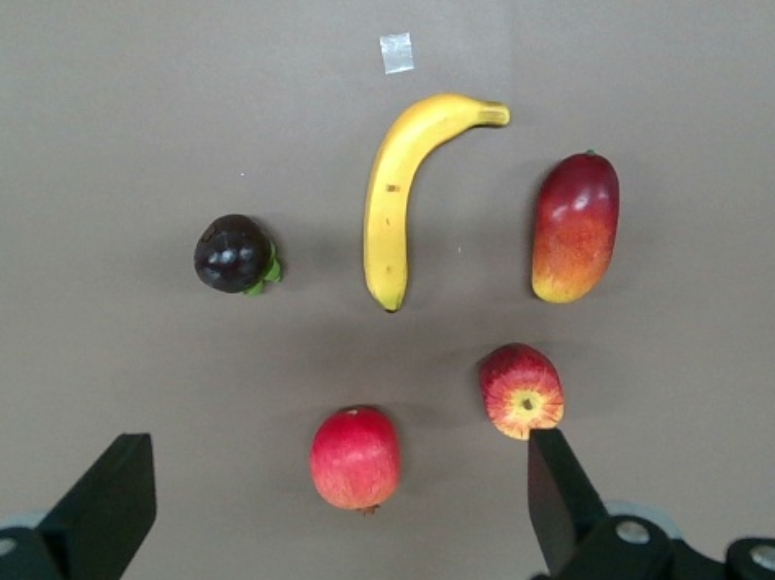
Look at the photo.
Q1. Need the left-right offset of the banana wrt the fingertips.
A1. right by 2.0 inches

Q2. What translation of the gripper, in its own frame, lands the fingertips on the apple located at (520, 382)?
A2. right by 4.5 inches, then down by 4.1 inches, then forward by 12.7 inches

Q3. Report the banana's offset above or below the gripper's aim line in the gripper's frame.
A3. up by 4.0 inches

